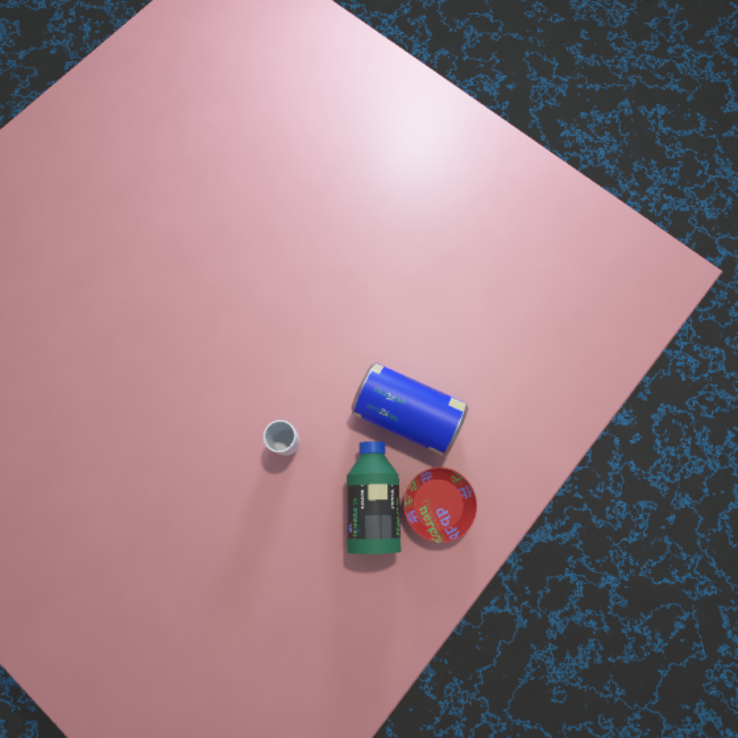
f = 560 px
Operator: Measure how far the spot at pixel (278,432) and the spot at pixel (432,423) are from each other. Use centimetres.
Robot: 18.8
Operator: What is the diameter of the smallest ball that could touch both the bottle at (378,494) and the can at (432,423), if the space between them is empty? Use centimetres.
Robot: 1.4
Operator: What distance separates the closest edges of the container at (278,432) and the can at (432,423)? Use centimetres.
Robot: 6.8
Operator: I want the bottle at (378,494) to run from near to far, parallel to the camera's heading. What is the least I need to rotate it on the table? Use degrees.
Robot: 1
